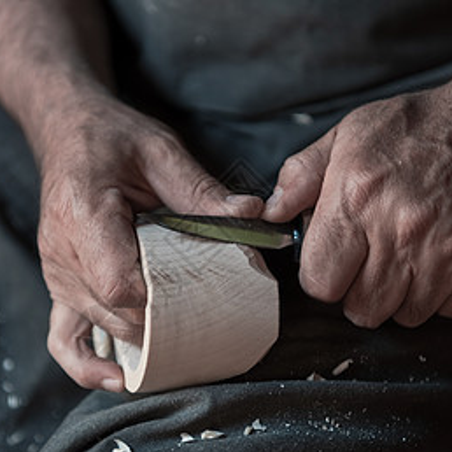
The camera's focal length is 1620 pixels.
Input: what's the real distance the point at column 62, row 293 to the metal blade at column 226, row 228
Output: 11.1 centimetres
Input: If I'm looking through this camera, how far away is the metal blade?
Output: 74.9 centimetres
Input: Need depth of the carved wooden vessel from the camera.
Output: 72.4 centimetres
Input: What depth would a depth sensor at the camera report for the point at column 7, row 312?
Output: 89.4 centimetres
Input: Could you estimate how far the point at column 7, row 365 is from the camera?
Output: 88.4 centimetres
